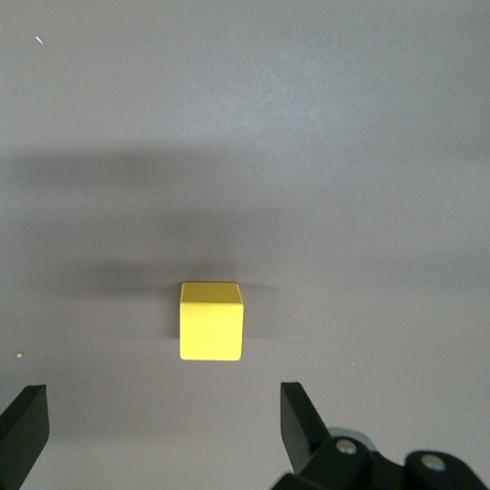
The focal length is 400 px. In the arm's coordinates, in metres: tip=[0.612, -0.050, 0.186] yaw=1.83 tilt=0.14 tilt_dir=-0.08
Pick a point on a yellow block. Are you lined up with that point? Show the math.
Yellow block: at (211, 311)
Where the gripper would land: (186, 260)
Gap right in the image ≈ 0.022 m
Gap up in the image ≈ -0.027 m
Image right, in the arm's axes = (cos(yaw), sin(yaw)) = (cos(1.83), sin(1.83)) = (-0.256, 0.967)
Image up, in the arm's axes = (-sin(yaw), cos(yaw)) = (-0.967, -0.256)
Move = gap right × image right + gap up × image up = 0.022 × (-0.256, 0.967) + (-0.027) × (-0.967, -0.256) = (0.020, 0.028) m
Goal = tip + move = (0.612, -0.050) + (0.020, 0.028) = (0.632, -0.022) m
Length of the move = √(0.020² + 0.028²) = 0.034 m
Lined up (within 0.02 m)? 0.034 ≥ 0.02, so no
